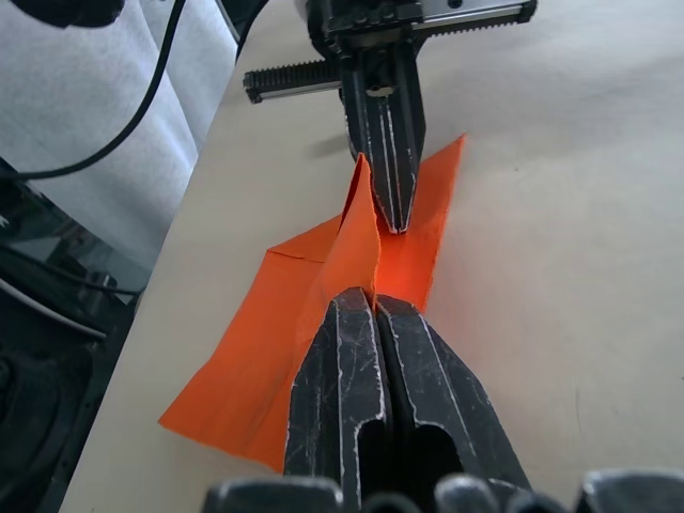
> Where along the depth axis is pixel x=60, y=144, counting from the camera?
About 442 millimetres
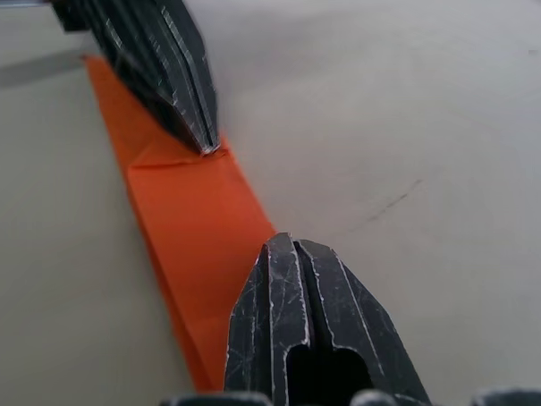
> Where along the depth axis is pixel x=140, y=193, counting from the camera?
About 113 millimetres
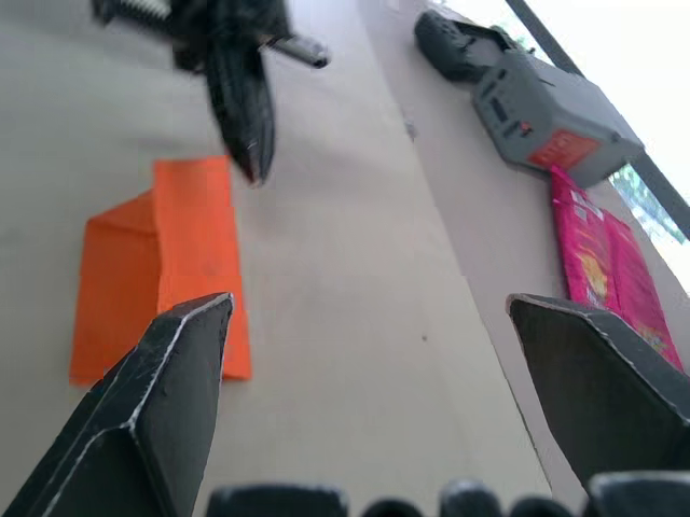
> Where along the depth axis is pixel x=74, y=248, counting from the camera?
About 185 millimetres
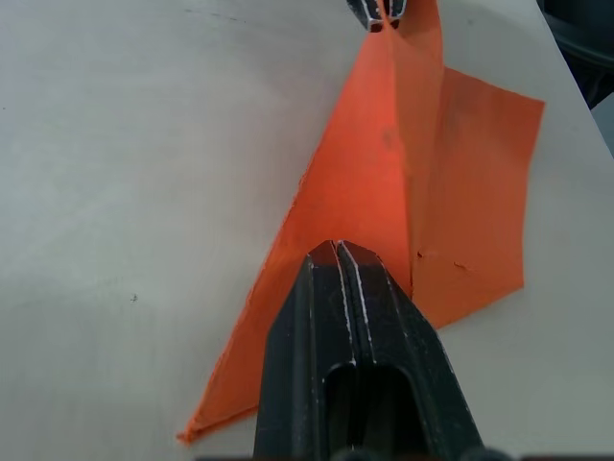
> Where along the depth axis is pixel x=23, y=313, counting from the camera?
About 85 millimetres
